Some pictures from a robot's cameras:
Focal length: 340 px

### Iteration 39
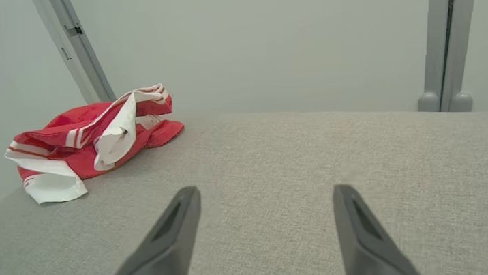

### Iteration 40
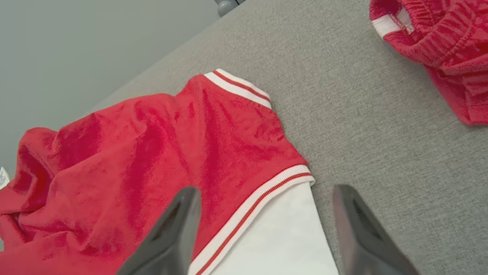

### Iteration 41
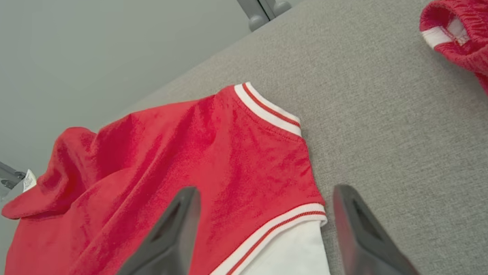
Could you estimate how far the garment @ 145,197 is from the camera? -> 319 millimeters
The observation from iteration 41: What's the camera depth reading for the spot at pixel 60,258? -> 373 millimeters
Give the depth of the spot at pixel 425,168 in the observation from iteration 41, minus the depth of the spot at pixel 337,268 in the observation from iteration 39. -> -41 millimeters
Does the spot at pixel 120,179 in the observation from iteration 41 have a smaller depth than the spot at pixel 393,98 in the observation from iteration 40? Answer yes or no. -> No
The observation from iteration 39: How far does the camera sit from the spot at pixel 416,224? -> 269 millimeters
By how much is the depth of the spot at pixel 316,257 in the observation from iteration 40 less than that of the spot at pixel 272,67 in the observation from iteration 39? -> 676 millimeters
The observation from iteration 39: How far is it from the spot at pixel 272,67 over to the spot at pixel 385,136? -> 516 millimeters
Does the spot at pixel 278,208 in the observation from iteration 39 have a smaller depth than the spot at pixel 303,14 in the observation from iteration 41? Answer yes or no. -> Yes
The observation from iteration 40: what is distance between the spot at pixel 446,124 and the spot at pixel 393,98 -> 41 millimeters
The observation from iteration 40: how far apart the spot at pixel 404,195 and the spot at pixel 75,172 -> 286 millimeters
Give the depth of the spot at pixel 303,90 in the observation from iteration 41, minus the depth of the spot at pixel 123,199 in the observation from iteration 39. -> -92 millimeters
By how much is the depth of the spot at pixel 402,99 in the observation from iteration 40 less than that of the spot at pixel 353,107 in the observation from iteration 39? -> 607 millimeters
